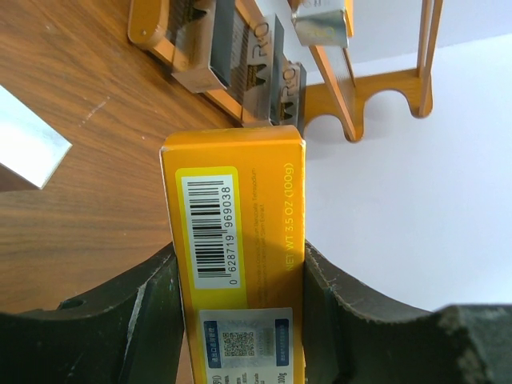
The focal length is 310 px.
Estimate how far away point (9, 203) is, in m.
0.211
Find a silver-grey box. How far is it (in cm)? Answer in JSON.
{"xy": [262, 95], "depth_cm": 46.8}
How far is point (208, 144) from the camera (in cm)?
10.2
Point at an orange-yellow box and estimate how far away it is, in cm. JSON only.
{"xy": [234, 180], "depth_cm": 10.4}
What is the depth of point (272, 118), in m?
0.463
